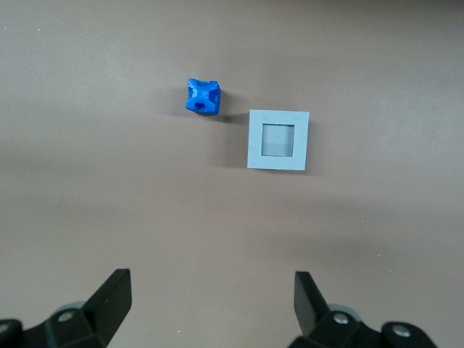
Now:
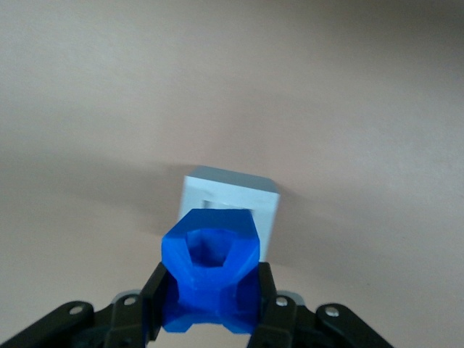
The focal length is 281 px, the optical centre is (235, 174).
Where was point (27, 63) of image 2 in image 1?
[127, 62]
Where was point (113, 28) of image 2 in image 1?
[180, 30]
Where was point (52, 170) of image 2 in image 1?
[149, 132]
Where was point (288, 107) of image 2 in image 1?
[302, 64]
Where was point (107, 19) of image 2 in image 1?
[176, 25]
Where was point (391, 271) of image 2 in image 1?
[391, 169]
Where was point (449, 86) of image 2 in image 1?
[408, 32]
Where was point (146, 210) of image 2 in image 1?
[216, 150]
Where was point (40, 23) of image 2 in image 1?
[134, 35]
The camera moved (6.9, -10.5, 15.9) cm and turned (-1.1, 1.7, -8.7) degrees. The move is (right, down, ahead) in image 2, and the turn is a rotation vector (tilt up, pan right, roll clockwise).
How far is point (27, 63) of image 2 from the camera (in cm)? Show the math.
In image 1: (127, 62)
Lens distortion: small
Without the rotation = (127, 62) rotated by (1.1, -1.7, 8.7) degrees = (135, 38)
Shift in x = 135 − 27 = 108 px
Pixels from centre = 135 − 235 = -100 px
Depth = (focal length × move right − pixels from centre × move ahead) / shift = (281 × 6.9 − (-100) × 15.9) / 108 = (1938.9 − (-1590)) / 108 = 3528.9 / 108 = 32.7 cm
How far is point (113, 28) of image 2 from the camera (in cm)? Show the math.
In image 1: (180, 30)
Lens distortion: small
Without the rotation = (180, 30) rotated by (1.1, -1.7, 8.7) degrees = (194, 15)
Shift in x = 194 − 113 = 81 px
Pixels from centre = 194 − 235 = -41 px
Depth = (focal length × move right − pixels from centre × move ahead) / shift = (281 × 6.9 − (-41) × 15.9) / 81 = (1938.9 − (-651.9)) / 81 = 2590.8 / 81 = 32.0 cm
